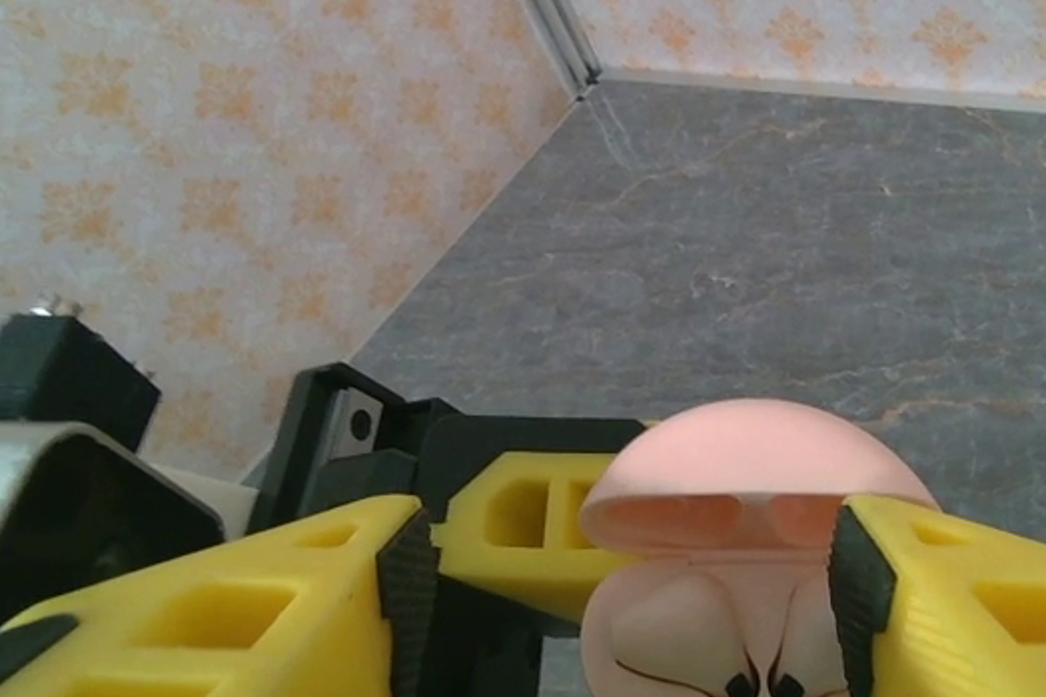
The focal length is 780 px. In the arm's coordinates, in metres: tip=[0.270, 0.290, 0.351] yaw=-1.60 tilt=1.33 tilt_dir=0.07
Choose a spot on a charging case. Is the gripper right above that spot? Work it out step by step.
Charging case: pixel (711, 614)
Going straight down, the gripper lands at: (684, 594)
Offset right in the image ≈ 0.003 m
Offset up in the image ≈ -0.003 m
Image right, in the arm's axes = (cos(yaw), sin(yaw)) = (cos(-1.60), sin(-1.60)) = (-0.029, -1.000)
Image up, in the arm's axes = (-sin(yaw), cos(yaw)) = (1.000, -0.029)
Move = offset right * image right + offset up * image up = 0.003 * (-0.029, -1.000) + (-0.003) * (1.000, -0.029) = (-0.003, -0.003) m
Goal = tip + move = (0.270, 0.290) + (-0.003, -0.003) = (0.267, 0.287) m
Distance to move = sqrt((-0.003)^2 + (-0.003)^2) = 0.004 m
Lined up (within 0.02 m)? 0.004 < 0.02, so yes
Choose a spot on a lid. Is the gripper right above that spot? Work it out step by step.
Lid: pixel (751, 464)
Going straight down, the gripper lands at: (684, 594)
Offset right in the image ≈ 0.014 m
Offset up in the image ≈ 0.008 m
Image right, in the arm's axes = (cos(yaw), sin(yaw)) = (cos(-1.60), sin(-1.60)) = (-0.029, -1.000)
Image up, in the arm's axes = (-sin(yaw), cos(yaw)) = (1.000, -0.029)
Move = offset right * image right + offset up * image up = 0.014 * (-0.029, -1.000) + 0.008 * (1.000, -0.029) = (0.008, -0.014) m
Goal = tip + move = (0.270, 0.290) + (0.008, -0.014) = (0.278, 0.276) m
Distance to move = sqrt(0.008^2 + (-0.014)^2) = 0.016 m
Lined up (within 0.02 m)? 0.016 < 0.02, so yes
